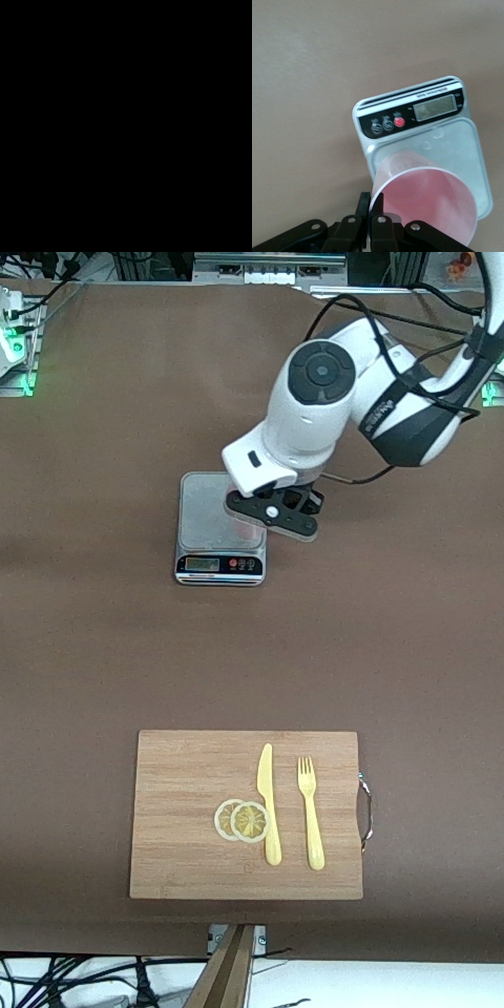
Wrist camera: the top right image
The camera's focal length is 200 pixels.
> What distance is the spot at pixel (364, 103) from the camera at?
Depth: 0.240 meters.
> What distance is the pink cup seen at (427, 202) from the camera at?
Depth: 0.203 meters.
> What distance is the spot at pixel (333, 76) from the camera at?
Depth: 0.254 meters.
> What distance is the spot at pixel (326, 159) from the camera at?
Depth: 0.269 meters.
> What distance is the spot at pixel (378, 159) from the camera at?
Depth: 0.244 meters.
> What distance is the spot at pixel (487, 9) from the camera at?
Depth: 0.263 meters.
